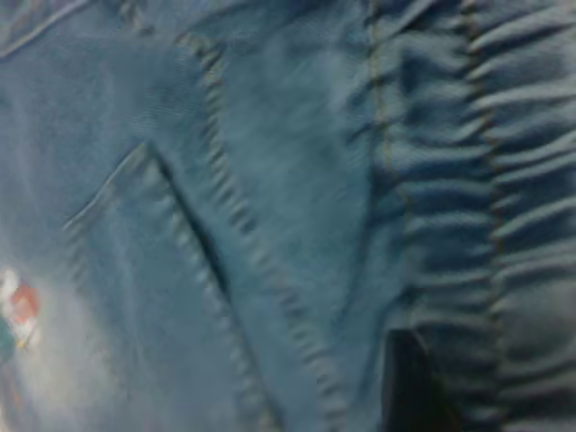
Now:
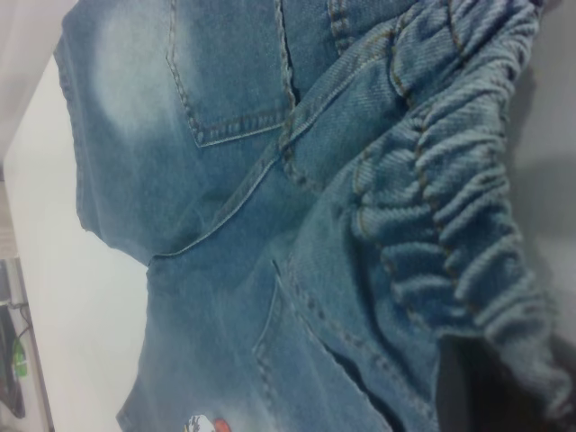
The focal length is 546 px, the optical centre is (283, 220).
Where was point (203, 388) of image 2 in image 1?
[19, 236]
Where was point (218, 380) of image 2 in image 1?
[32, 225]
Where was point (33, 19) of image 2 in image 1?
out of view
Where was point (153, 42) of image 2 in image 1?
out of view
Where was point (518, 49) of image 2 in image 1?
out of view
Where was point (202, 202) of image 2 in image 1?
out of view
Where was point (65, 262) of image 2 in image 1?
out of view
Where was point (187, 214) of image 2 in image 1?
out of view
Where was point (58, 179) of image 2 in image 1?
out of view
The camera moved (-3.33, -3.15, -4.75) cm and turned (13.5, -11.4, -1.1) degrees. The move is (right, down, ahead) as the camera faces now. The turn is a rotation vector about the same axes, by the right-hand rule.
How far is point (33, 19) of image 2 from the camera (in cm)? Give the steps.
Match in image 1: out of view, so can't triangulate
Depth by eye: about 60.9 cm
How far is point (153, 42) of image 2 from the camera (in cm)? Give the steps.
Match in image 1: out of view, so can't triangulate
Depth by eye: about 36.6 cm
